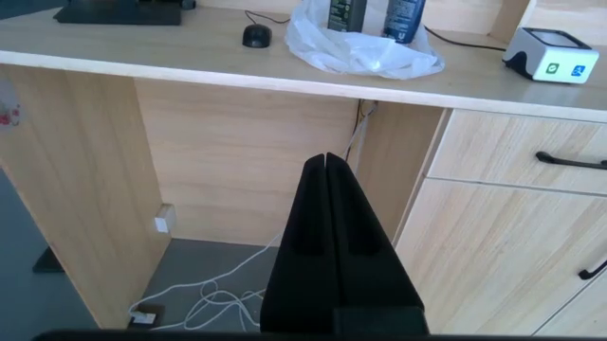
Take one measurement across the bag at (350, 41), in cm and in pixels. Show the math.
Physical size ≈ 26.2 cm
Endpoints: (289, 25), (444, 67)
Apparent size = √((444 - 289)² + (67 - 25)²) = 161 px
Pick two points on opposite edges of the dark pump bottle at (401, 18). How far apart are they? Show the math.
Physical size ≈ 5.6 cm
Endpoints: (386, 15), (418, 23)
Apparent size = √((418 - 386)² + (23 - 15)²) = 33 px
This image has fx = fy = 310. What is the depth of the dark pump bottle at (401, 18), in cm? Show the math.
Depth = focal length × physical size / apparent size = 310 × 5.6 / 33 = 52.6 cm
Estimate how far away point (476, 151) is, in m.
0.453
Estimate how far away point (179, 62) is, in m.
0.428
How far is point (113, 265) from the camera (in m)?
0.871
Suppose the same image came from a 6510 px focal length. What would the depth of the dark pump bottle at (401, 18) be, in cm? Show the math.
Depth = focal length × physical size / apparent size = 6510 × 5.6 / 33 = 1104.7 cm
